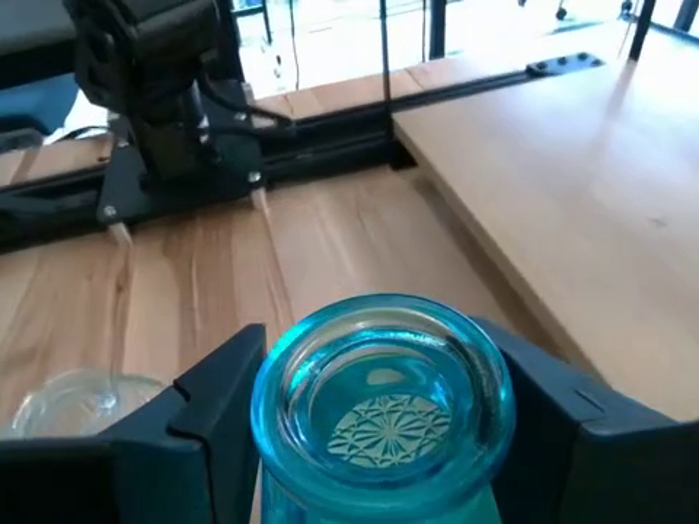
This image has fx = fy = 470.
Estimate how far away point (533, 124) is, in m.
0.315
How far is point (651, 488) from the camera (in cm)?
4.8
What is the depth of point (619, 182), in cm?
25.8
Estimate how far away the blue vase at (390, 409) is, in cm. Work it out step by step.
True size ~ 4.2 cm
Edge pixels: (251, 409), (514, 409)
Apparent size = 514 - 251 = 263 px
Distance from the camera = focal length * true size / apparent size = 470 * 4.2 / 263 = 7.5 cm
